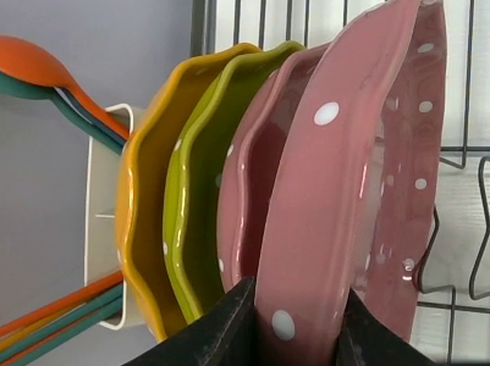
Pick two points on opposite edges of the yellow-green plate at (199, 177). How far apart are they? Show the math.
Real span ≈ 12.0 cm
Edges: (174, 293), (252, 53)
Span in pixels = √((252 − 174)² + (293 − 53)²) = 252 px
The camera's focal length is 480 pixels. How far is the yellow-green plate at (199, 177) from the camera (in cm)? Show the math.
Distance = focal length × real span ÷ span in pixels = 480 × 12.0 ÷ 252 = 22.9 cm
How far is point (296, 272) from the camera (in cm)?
10.0
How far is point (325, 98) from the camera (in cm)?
10.2
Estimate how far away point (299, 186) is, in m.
0.10
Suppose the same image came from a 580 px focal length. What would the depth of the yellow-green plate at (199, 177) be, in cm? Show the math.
Distance = focal length × real span ÷ span in pixels = 580 × 12.0 ÷ 252 = 27.6 cm
